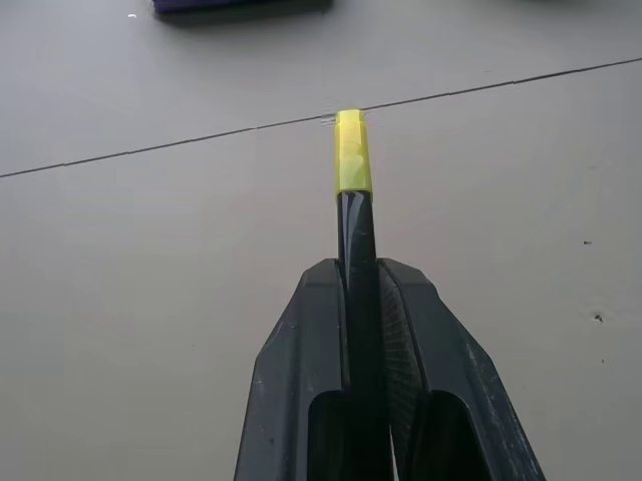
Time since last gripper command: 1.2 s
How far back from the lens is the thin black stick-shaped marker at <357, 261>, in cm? It's about 9.3cm away.
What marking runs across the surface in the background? A thin dark line runs across it at a slight slant.
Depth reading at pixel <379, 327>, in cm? I'd say 8.2cm.
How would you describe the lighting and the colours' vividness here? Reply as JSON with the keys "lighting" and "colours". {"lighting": "soft and fairly dim", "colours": "mostly muted, apart from the bright yellow"}
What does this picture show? A black two-fingered gripper holds a thin black stick-like object with a yellow tip above a plain grey surface.
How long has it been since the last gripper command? 1.2 s
